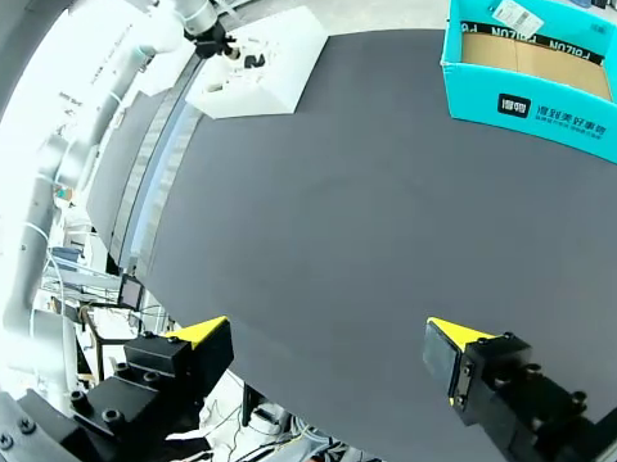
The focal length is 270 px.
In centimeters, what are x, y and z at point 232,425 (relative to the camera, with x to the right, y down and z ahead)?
(-56.4, 136.2, 148.1)

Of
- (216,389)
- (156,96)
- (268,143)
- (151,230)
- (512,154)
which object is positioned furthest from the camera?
(216,389)

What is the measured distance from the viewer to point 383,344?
43.1 cm

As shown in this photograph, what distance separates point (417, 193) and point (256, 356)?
1.597ft

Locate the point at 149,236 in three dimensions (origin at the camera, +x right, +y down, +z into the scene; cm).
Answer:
(-62.8, 2.6, 93.6)

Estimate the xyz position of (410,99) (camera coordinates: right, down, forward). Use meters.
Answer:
(0.214, -0.282, 0.498)

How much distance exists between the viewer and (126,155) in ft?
4.511

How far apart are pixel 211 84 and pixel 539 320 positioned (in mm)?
1045

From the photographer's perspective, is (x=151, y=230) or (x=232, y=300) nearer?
(x=232, y=300)

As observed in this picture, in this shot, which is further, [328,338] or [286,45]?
[286,45]

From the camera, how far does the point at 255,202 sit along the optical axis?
0.657 m

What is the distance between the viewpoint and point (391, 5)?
160.5cm

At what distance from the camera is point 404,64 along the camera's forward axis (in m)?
0.522

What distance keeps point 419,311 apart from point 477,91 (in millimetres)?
385

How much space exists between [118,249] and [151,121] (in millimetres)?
735

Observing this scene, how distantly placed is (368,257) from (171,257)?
2.157 ft

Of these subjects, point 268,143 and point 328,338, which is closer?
point 328,338

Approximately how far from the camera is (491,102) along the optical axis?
34.0 centimetres

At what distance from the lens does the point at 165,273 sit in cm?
82.2

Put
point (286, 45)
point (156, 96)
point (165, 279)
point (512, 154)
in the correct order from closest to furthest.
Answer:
point (512, 154) < point (286, 45) < point (165, 279) < point (156, 96)

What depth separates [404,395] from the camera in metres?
0.388

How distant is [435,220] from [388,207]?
90mm

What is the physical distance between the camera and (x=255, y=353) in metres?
0.565
